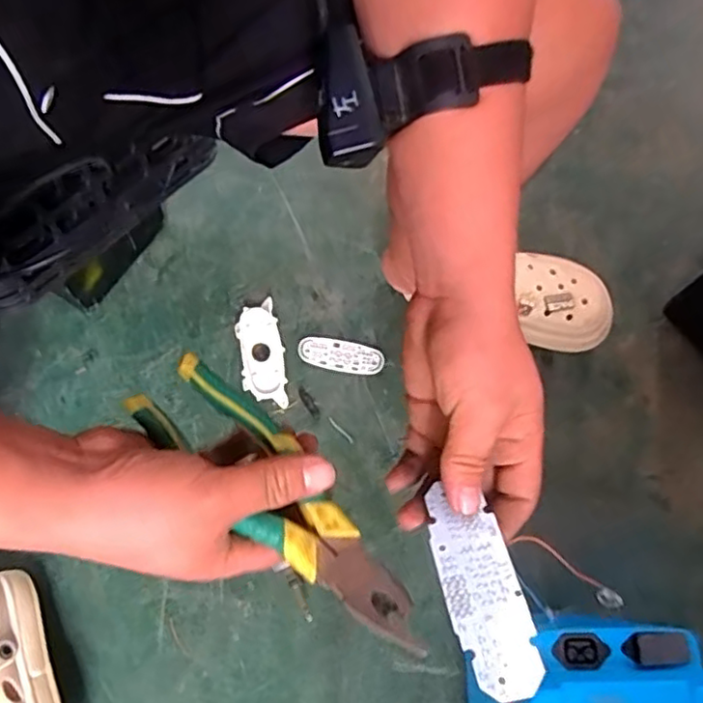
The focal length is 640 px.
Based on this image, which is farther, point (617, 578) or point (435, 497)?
point (617, 578)

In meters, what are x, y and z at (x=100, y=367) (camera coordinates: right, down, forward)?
(-0.340, 0.022, 0.857)

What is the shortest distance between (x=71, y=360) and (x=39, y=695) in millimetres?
405

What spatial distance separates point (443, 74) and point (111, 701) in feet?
2.472

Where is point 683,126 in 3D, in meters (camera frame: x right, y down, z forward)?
(0.514, -0.348, 1.000)

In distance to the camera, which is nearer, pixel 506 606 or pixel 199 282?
pixel 506 606

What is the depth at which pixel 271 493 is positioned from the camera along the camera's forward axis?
309 mm

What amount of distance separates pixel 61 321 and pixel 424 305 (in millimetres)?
680

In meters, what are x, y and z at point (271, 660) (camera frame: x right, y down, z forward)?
(-0.093, 0.361, 0.739)

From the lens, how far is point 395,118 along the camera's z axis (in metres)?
0.344

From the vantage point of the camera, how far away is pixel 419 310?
35.5 centimetres

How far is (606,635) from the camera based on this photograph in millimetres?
546

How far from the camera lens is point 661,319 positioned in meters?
0.888

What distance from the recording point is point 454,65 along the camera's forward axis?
32.5 cm

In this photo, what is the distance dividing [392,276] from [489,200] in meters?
0.471

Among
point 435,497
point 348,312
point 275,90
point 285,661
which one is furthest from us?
point 348,312

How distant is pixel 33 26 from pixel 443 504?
0.311 meters

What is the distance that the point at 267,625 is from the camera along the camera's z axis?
75.4 cm

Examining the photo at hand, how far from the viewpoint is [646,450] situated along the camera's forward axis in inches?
34.00

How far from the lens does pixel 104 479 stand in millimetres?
287

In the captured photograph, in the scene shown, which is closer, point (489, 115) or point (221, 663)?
point (489, 115)

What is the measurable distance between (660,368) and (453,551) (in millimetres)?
674

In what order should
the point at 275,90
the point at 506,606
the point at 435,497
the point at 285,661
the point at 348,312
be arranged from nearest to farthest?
the point at 506,606, the point at 435,497, the point at 275,90, the point at 285,661, the point at 348,312
